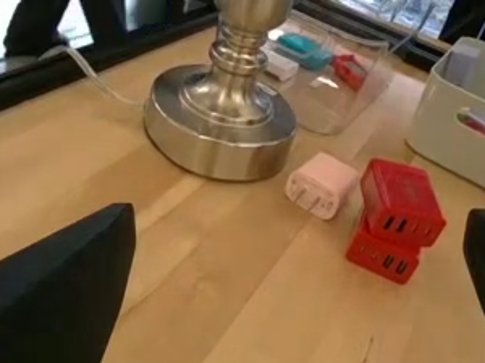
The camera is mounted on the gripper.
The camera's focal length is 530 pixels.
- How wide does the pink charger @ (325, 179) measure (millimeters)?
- 42mm
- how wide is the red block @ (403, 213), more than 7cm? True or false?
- False
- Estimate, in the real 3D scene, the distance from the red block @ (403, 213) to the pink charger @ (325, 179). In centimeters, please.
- 7.3cm
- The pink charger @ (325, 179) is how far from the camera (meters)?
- 0.397m
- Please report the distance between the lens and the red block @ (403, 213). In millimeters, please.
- 341mm
